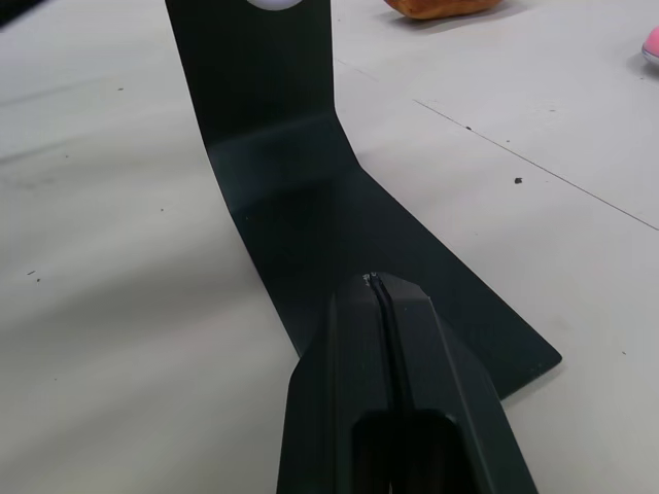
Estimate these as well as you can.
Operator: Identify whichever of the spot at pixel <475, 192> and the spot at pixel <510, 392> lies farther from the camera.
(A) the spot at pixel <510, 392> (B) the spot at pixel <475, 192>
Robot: (B)
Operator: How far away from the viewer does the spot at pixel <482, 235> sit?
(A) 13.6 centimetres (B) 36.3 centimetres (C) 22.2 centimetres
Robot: (A)
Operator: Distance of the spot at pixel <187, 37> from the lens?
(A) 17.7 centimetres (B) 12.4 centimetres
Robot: (B)
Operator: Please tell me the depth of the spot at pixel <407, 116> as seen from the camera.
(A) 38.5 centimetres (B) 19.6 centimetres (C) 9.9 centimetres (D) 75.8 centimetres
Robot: (B)
